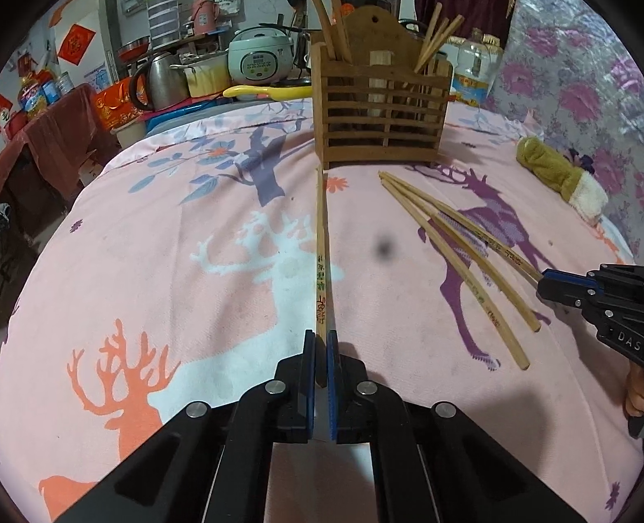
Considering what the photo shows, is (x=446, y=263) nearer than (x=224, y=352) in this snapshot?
No

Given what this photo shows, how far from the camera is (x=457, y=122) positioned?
1.393 ft

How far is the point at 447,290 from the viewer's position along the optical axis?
0.15m

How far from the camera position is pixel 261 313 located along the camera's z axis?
0.463ft

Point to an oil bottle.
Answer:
(475, 72)

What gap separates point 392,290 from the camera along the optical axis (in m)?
0.15

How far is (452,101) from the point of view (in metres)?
0.51

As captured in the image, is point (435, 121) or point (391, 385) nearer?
point (391, 385)

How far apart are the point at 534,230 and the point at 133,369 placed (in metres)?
0.36

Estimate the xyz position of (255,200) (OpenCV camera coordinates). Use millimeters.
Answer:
(-58, -53, 212)

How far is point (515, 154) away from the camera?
351 millimetres

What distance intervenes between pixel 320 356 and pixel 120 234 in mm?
225

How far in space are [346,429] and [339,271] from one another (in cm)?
10.9

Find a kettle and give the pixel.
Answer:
[159, 80]

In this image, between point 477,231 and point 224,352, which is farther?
point 477,231

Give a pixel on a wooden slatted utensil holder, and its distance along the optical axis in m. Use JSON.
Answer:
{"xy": [382, 105], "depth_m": 0.218}

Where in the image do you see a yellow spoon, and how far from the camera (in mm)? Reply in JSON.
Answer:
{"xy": [266, 92], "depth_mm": 529}

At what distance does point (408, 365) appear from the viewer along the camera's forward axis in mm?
120

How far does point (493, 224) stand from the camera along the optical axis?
7.95 inches

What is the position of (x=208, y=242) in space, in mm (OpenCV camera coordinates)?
(-86, -15, 179)

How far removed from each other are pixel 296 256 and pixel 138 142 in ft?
1.53

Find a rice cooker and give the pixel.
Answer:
[260, 56]
